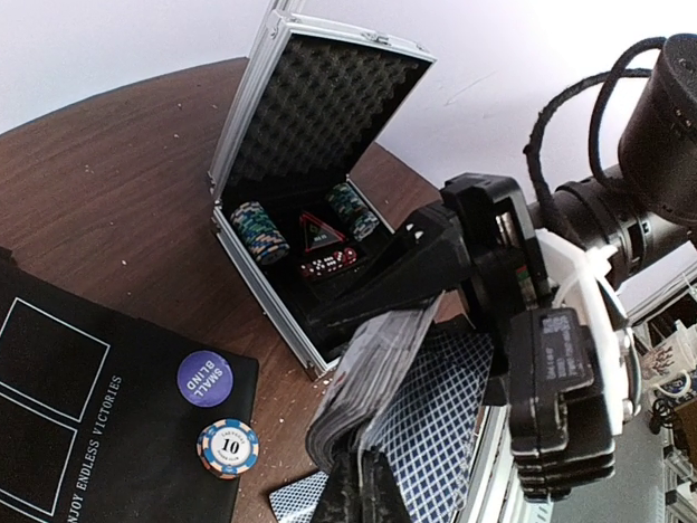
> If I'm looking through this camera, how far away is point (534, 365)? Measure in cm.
Roughly 8.2 cm
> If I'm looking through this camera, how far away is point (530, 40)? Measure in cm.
Roughly 51.3 cm
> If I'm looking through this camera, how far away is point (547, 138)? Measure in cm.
Roughly 58.0 cm
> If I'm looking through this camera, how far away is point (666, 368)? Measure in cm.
Roughly 55.6 cm
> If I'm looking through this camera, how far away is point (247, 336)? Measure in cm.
Roughly 34.0 cm
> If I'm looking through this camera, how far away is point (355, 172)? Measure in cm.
Roughly 59.9 cm
